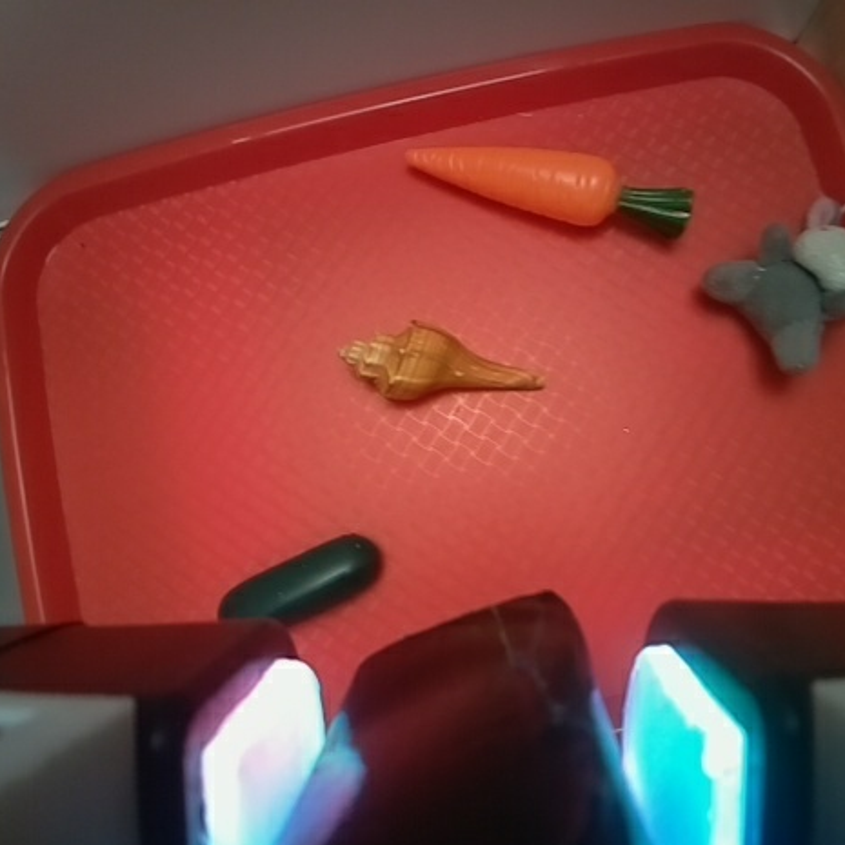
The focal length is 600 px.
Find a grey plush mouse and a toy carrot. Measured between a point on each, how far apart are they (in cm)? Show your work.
Grey plush mouse: pixel (813, 280), depth ≈ 23.8 cm
Toy carrot: pixel (567, 186), depth ≈ 25.1 cm
Difference in the image plane ≈ 10.7 cm
Depth difference = 25.1 − 23.8 = 1.3 cm
Straight-line distance = √(difference in the image plane² + depth difference²) = √(10.7² + 1.3²) = 10.8 cm
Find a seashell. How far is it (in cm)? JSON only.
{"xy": [422, 362], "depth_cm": 24.3}
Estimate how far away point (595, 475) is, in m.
0.26
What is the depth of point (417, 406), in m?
0.26
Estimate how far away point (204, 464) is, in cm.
26.2
